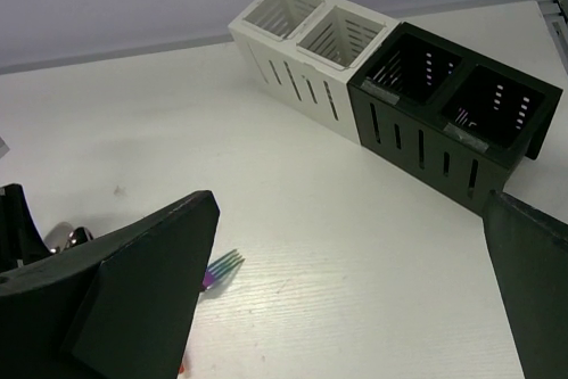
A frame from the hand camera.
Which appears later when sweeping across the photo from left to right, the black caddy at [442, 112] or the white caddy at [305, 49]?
The black caddy
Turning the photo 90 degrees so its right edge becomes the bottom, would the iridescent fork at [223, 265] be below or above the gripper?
Above
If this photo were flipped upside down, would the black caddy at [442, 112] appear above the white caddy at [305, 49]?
Yes
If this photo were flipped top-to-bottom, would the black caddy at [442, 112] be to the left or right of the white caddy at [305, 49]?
Right
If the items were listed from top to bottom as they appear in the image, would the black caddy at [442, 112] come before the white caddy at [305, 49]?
No
